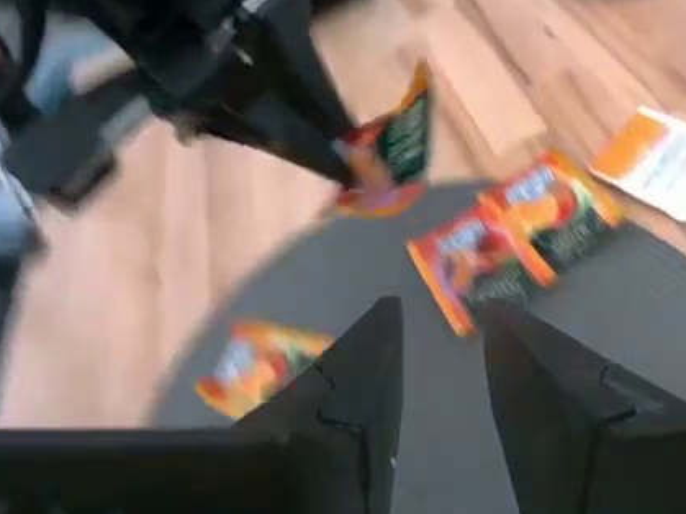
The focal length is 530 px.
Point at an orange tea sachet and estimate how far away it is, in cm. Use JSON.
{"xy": [469, 257], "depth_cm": 32.8}
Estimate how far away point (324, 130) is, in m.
0.229
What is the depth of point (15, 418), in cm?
38.7
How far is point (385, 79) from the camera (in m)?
0.472
